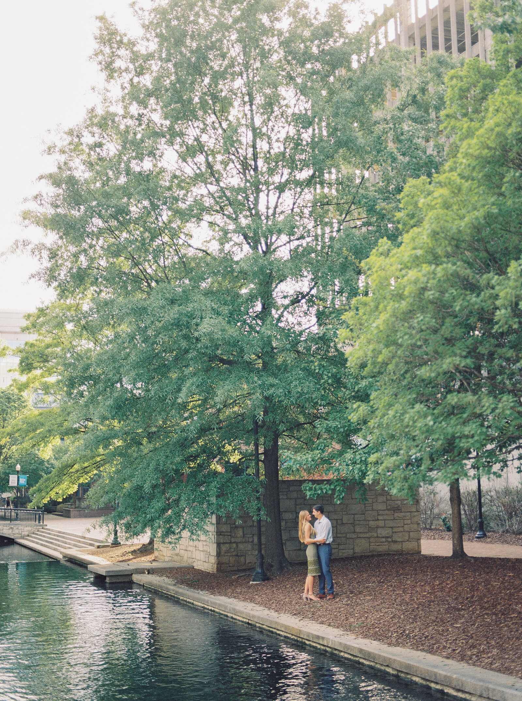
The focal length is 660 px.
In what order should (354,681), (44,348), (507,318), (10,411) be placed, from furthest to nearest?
(10,411)
(44,348)
(354,681)
(507,318)

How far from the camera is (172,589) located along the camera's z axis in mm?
14898

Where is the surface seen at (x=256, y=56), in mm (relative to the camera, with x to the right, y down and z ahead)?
(-96, -6372, 14328)

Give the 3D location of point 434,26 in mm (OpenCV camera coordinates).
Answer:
(10957, -20471, 41719)

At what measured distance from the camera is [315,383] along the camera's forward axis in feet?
42.4

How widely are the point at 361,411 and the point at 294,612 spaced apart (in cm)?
460

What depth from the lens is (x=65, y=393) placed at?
50.1ft

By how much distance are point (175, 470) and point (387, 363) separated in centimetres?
724

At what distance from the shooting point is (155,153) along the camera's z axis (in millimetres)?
14531

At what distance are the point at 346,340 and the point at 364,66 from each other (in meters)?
7.97

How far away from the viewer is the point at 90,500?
695 inches

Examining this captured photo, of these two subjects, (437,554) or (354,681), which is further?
(437,554)

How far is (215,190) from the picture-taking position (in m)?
14.8

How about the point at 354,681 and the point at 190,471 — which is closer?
the point at 354,681

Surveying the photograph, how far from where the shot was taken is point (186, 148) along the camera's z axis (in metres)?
14.7

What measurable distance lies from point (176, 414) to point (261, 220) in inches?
171

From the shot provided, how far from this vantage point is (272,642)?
32.3 ft

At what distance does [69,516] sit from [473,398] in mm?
44135

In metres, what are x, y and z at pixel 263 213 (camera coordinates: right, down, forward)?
(0.06, -3.01, 14.54)

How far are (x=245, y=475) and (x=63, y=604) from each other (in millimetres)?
4718

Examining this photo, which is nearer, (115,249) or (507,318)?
(507,318)

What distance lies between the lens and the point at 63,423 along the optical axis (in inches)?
893

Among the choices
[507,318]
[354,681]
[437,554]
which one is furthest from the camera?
[437,554]
